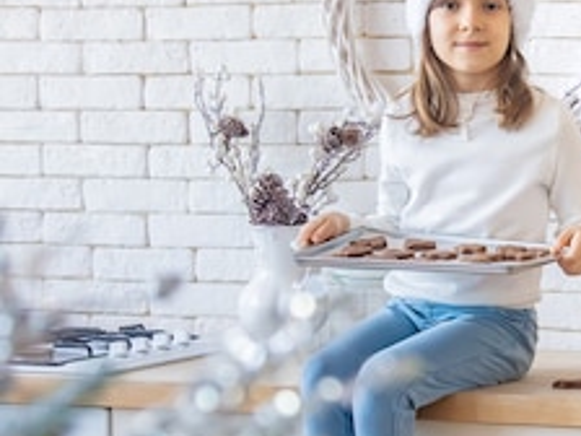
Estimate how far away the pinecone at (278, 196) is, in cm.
377.0
